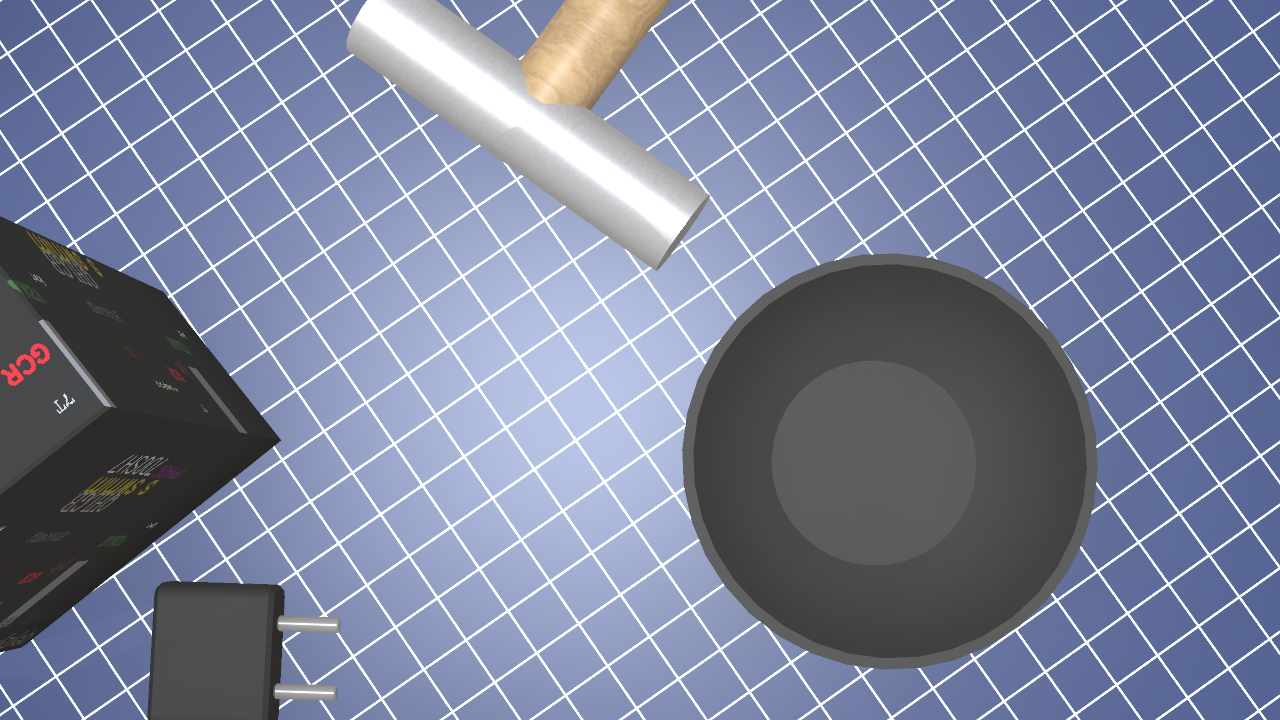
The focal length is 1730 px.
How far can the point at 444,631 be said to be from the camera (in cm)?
50.0

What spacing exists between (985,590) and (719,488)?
0.079m

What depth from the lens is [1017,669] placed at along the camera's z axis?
0.499 m

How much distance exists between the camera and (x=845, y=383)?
50.2 centimetres

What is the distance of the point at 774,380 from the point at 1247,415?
140mm

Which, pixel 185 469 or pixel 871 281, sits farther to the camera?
pixel 871 281

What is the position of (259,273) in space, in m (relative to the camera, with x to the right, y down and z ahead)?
(-0.112, -0.025, 0.508)

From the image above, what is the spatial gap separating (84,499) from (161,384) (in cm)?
3.1

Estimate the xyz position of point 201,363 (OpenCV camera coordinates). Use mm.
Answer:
(-120, 1, 475)

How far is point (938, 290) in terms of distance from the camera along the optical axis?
1.581 ft

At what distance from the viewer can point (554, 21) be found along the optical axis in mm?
494

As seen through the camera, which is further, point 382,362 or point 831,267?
point 382,362

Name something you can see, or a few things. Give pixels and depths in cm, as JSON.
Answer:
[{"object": "charger", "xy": [224, 652], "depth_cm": 48.1}]

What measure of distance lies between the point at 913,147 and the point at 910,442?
88 mm

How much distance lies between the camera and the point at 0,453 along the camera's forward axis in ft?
1.110

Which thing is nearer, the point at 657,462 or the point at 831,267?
the point at 831,267

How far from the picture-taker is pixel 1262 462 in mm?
504

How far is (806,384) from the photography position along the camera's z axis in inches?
19.75
